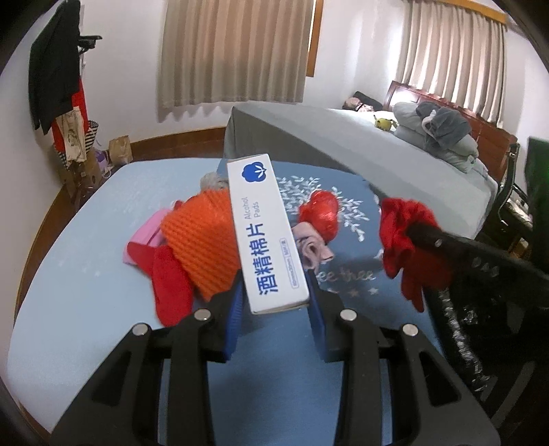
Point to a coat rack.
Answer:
(58,79)

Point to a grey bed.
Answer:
(343,137)

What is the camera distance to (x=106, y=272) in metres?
0.199

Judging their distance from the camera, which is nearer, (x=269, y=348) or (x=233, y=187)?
(x=233, y=187)

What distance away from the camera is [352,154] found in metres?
0.759

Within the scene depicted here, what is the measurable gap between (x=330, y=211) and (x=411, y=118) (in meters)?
1.570

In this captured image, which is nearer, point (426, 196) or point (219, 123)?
point (426, 196)

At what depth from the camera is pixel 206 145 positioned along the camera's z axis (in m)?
1.997

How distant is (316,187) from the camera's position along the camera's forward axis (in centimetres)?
40.1

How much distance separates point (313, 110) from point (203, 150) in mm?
1147

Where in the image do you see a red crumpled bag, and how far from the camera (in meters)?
[321,213], 0.256 meters

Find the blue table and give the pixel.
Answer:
(86,274)

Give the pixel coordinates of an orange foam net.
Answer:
(202, 237)

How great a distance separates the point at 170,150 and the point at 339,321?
2.238 m

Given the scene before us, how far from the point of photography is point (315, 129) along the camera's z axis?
98.5cm

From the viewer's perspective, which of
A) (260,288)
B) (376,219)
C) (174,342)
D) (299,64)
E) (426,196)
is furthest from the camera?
(299,64)

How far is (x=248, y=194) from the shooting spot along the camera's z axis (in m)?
0.127

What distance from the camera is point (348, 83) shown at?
7.781 feet

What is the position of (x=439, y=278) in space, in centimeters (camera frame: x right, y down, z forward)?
(13.5, 4.4, 13.2)

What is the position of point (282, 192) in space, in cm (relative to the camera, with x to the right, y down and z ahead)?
(1.0, -5.8, 37.5)

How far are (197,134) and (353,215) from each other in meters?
2.041

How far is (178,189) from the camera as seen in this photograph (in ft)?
1.154

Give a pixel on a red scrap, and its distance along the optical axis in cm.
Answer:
(168, 285), 18.2 cm
